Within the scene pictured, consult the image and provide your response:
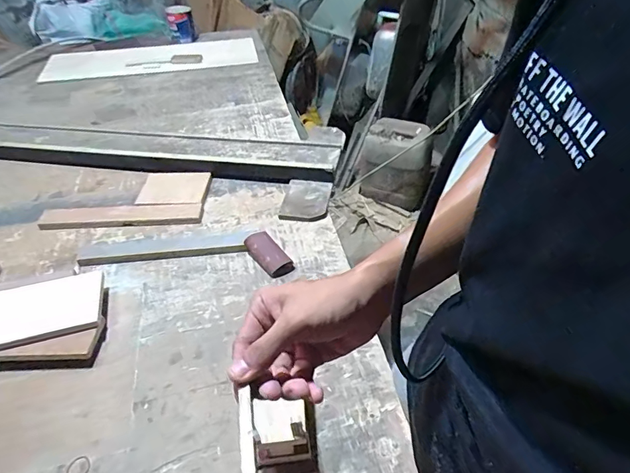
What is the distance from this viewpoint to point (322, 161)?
1.102m

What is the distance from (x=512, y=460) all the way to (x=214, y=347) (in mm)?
565

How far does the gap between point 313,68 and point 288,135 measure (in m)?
1.061

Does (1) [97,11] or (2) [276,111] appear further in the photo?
(1) [97,11]

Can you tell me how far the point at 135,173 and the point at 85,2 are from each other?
160.5cm

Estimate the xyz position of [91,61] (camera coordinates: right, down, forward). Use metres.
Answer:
(-0.889, -0.695, 1.719)

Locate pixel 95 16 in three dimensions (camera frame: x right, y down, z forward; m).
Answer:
(-1.079, -1.080, 2.130)

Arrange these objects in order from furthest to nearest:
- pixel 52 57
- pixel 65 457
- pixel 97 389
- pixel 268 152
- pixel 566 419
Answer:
1. pixel 52 57
2. pixel 268 152
3. pixel 97 389
4. pixel 65 457
5. pixel 566 419

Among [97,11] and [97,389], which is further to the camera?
[97,11]

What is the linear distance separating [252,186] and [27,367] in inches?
23.69

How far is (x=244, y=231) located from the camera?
0.971 meters

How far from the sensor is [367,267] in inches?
13.75

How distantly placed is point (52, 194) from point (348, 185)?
1314 mm

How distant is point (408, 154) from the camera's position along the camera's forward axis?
70.24 inches

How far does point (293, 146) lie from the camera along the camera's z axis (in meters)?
1.175

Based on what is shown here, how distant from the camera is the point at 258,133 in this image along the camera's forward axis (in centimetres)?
129.5

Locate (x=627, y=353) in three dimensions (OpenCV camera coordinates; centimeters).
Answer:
(14.5, 5.4, 20.1)

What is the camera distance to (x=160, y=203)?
40.89 inches

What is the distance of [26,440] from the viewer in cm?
64.8

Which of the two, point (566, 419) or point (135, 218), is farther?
point (135, 218)

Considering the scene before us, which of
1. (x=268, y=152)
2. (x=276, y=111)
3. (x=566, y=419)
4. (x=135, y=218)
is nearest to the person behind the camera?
(x=566, y=419)

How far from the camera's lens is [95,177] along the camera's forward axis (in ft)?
3.746

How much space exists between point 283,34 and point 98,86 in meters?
0.818
